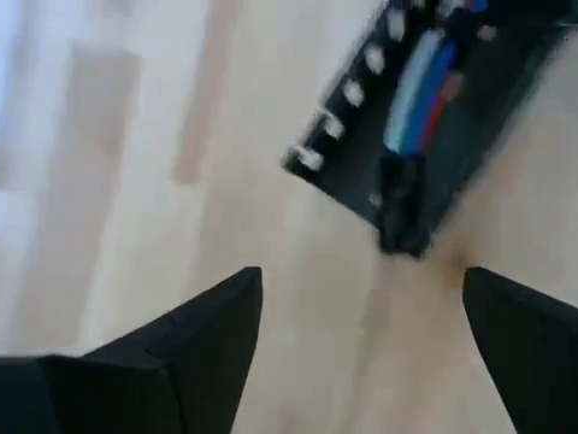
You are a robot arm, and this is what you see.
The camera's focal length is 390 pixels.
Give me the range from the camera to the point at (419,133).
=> 13.6 cm
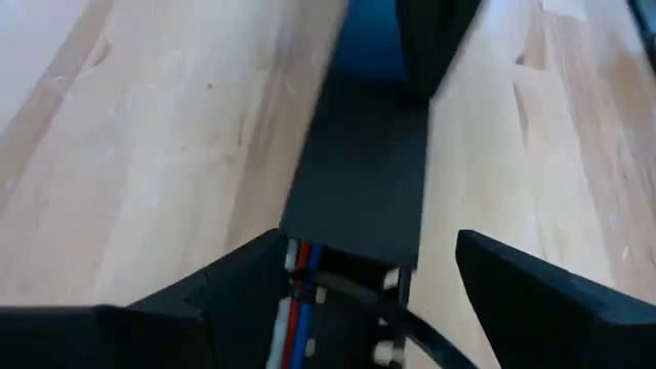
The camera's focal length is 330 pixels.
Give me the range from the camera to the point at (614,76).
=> 26.7 cm
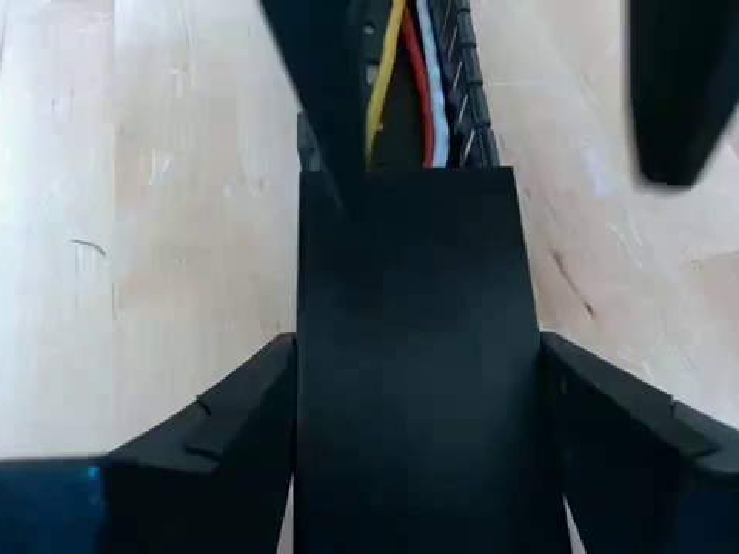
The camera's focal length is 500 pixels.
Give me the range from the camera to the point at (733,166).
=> 15.0 cm
